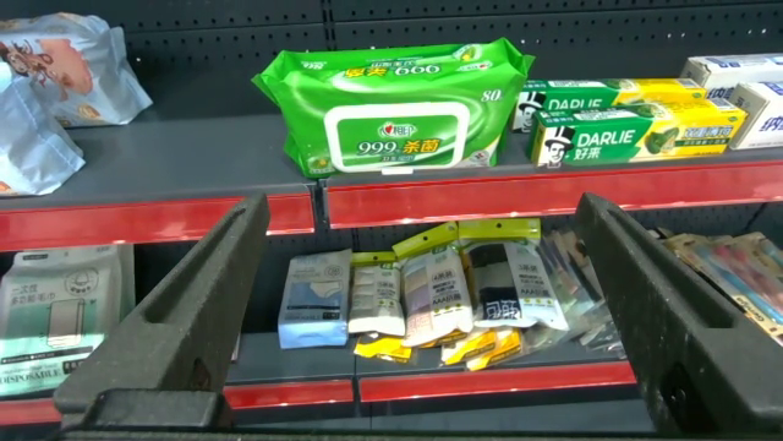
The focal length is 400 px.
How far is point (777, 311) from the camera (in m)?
0.666
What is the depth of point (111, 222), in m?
0.396
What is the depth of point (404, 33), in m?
0.581
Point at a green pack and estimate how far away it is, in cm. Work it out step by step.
Pixel: (398, 109)
Edges: (284, 115), (516, 102)
Size in pixels = sqrt((516 - 284)**2 + (115 - 102)**2) = 232 px
Real size ~ 18.6 cm
Depth = focal length * real size / size in pixels = 400 * 18.6 / 232 = 32.1 cm
